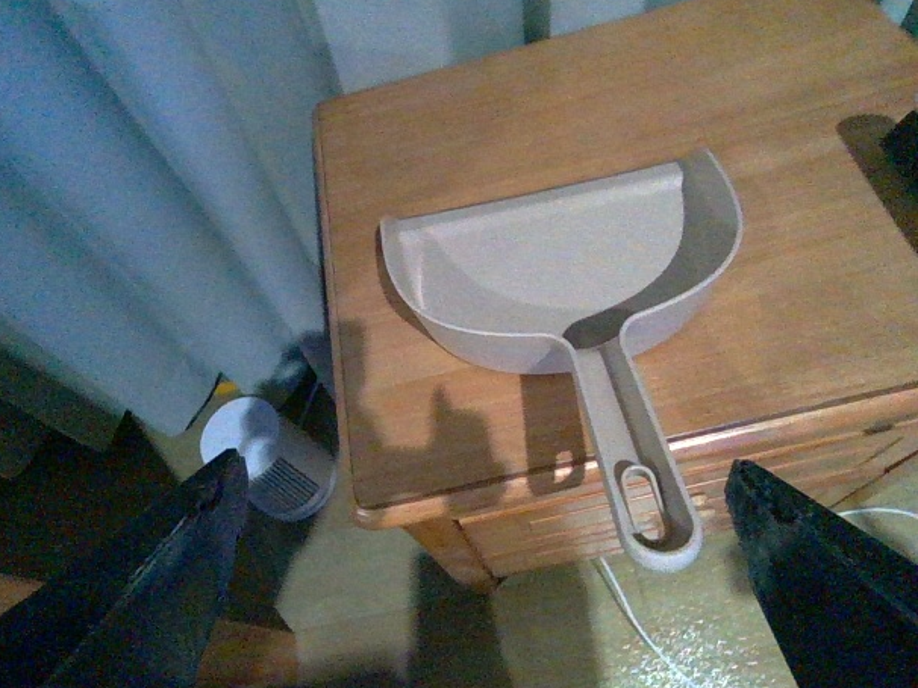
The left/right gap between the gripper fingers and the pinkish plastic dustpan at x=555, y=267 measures seventy-six millimetres right.
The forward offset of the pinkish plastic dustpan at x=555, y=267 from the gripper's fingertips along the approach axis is three hundred eleven millimetres.
